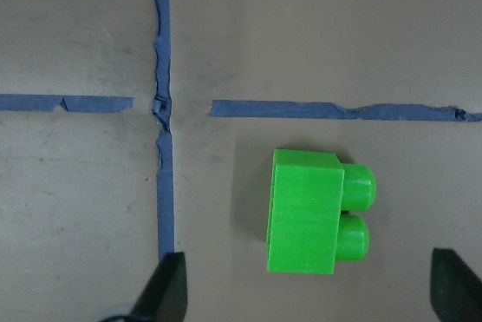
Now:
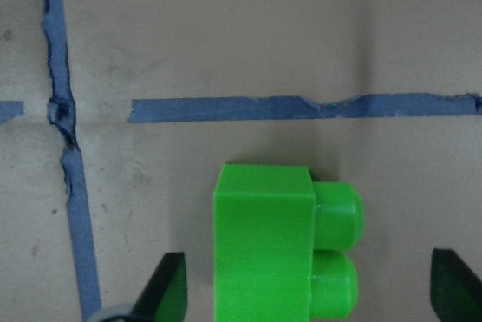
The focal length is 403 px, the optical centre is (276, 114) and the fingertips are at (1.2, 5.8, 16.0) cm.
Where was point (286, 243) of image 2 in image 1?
[322, 202]
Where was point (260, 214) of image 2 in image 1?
[306, 181]
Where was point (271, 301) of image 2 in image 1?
[310, 244]
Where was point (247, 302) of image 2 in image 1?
[293, 244]
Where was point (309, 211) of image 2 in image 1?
[339, 181]
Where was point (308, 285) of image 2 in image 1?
[336, 234]
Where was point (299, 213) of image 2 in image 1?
[332, 182]
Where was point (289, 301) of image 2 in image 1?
[322, 245]
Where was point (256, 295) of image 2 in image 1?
[299, 239]
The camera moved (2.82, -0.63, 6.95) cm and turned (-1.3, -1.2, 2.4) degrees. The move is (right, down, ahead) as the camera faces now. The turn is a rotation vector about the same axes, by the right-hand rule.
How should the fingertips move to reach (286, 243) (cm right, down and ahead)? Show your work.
In image 1: (322, 202)
Lens distortion: small
Corrected for the turn = (322, 202) rotated by (1.3, 1.2, -2.4) degrees = (334, 191)
Disparity in y = 191 - 243 = -52 px
Pixels from centre = 191 - 114 = 77 px
Depth = (focal length * move down - pixels from centre * move ahead) / disparity = (403 * (-0.63) - 77 * 6.95) / (-52) = (-253.89 - 535.15) / (-52) = -789.04 / (-52) = 15.2 cm
Right of the camera = (x - centre x) * depth / focal length = (286 - 276) * 15.2 / 403 = 0.4 cm
Down from the camera = (y - centre y) * depth / focal length = (243 - 114) * 15.2 / 403 = 4.9 cm
From the fingertips = (right, down, depth) - fingertips = (0.4, 4.9, 15.2) - (1.2, 5.8, 16.0) = (-0.8, -0.9, -0.8) cm
Would closing now pinch that exact spot? maybe
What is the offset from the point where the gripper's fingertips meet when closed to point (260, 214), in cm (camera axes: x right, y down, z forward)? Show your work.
In image 1: (306, 181)
Lens distortion: small
Corrected for the turn = (306, 181) rotated by (1.3, 1.2, -2.4) degrees = (317, 170)
Disparity in x = 317 - 260 = 57 px
Pixels from centre = 317 - 276 = 41 px
Depth = (focal length * move right - pixels from centre * move ahead) / disparity = (403 * 2.82 - 41 * 6.95) / 57 = (1136.46 - 284.95) / 57 = 851.51 / 57 = 14.9 cm
Right of the camera = (x - centre x) * depth / focal length = (260 - 276) * 14.9 / 403 = -0.6 cm
Down from the camera = (y - centre y) * depth / focal length = (214 - 114) * 14.9 / 403 = 3.7 cm
From the fingertips = (right, down, depth) - fingertips = (-0.6, 3.7, 14.9) - (1.2, 5.8, 16.0) = (-1.8, -2.1, -1.1) cm
Would closing now pinch that exact spot? no
